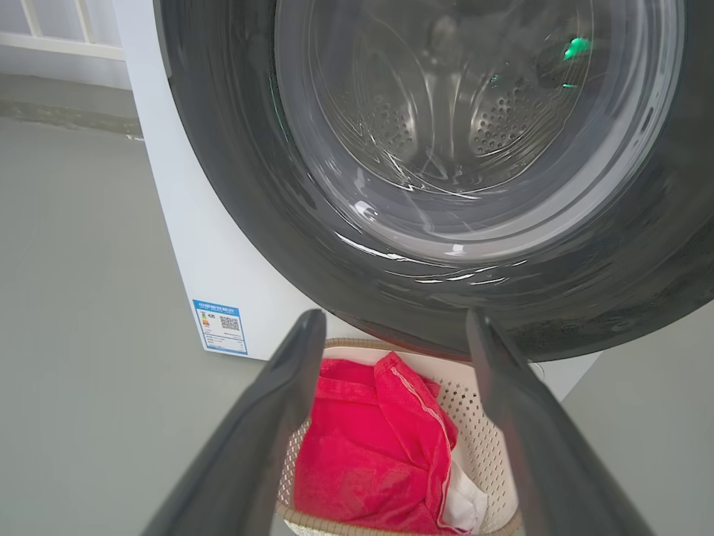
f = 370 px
(1) How far into the scene is the clothes at <365, 446>, counting from the camera? Don't use digits.
Solution: Four hundred forty-five millimetres.
(2) Which is closest to the camera between pixel <21, 498> and pixel <533, 283>?
Solution: Pixel <533, 283>.
(3) Find the distance between pixel <143, 469> and the camera. Don't use digits.
Solution: Five hundred four millimetres.
